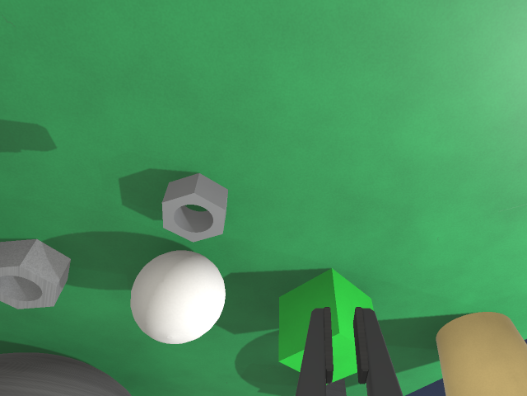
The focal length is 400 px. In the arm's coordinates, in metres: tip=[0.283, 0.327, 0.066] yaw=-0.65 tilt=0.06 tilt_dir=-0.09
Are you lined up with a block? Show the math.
Block: pixel (342, 320)
Spot straight below the gripper: (323, 170)
Error right in the picture: about 0.009 m
Error up in the picture: about -0.070 m
Picture right, in the arm's axes = (cos(yaw), sin(yaw)) = (cos(-0.65), sin(-0.65)) = (0.796, -0.605)
Picture up, in the arm's axes = (-sin(yaw), cos(yaw)) = (0.605, 0.796)
Move = error right * picture right + error up * picture up = 0.009 * (0.796, -0.605) + (-0.070) * (0.605, 0.796) = (-0.035, -0.061) m
New position = tip + move = (0.283, 0.327) + (-0.035, -0.061) = (0.248, 0.266) m
Distance to move = sqrt((-0.035)^2 + (-0.061)^2) = 0.070 m
Lined up (within 0.02 m)? 0.070 >= 0.02, so no
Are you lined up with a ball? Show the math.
Ball: pixel (178, 297)
Spot straight below the gripper: (323, 170)
Error right in the picture: about -0.065 m
Error up in the picture: about -0.040 m
Picture right, in the arm's axes = (cos(yaw), sin(yaw)) = (cos(-0.65), sin(-0.65)) = (0.796, -0.605)
Picture up, in the arm's axes = (-sin(yaw), cos(yaw)) = (0.605, 0.796)
Move = error right * picture right + error up * picture up = -0.065 * (0.796, -0.605) + (-0.040) * (0.605, 0.796) = (-0.076, 0.007) m
New position = tip + move = (0.283, 0.327) + (-0.076, 0.007) = (0.207, 0.334) m
Distance to move = sqrt((-0.076)^2 + 0.007^2) = 0.076 m
Lined up (within 0.02 m)? 0.076 >= 0.02, so no
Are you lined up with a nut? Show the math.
Nut: pixel (191, 219)
Spot straight below the gripper: (323, 170)
Error right in the picture: about -0.061 m
Error up in the picture: about -0.021 m
Picture right, in the arm's axes = (cos(yaw), sin(yaw)) = (cos(-0.65), sin(-0.65)) = (0.796, -0.605)
Picture up, in the arm's axes = (-sin(yaw), cos(yaw)) = (0.605, 0.796)
Move = error right * picture right + error up * picture up = -0.061 * (0.796, -0.605) + (-0.021) * (0.605, 0.796) = (-0.061, 0.020) m
New position = tip + move = (0.283, 0.327) + (-0.061, 0.020) = (0.222, 0.347) m
Distance to move = sqrt((-0.061)^2 + 0.020^2) = 0.064 m
Lined up (within 0.02 m)? 0.064 >= 0.02, so no
